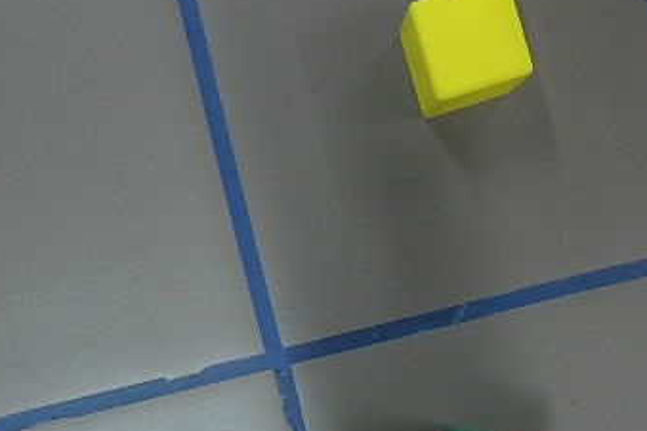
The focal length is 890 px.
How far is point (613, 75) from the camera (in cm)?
47.1
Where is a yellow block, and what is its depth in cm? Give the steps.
Location: (464, 39)
Endpoints: (409, 63), (522, 28)
Apparent span = √((522 − 409)² + (63 − 28)²) = 118 px
True span ≈ 5.7 cm
Distance = focal length × true span ÷ apparent span = 890 × 5.7 ÷ 118 = 43.0 cm
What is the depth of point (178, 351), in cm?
49.3
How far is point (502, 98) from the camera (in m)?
0.473
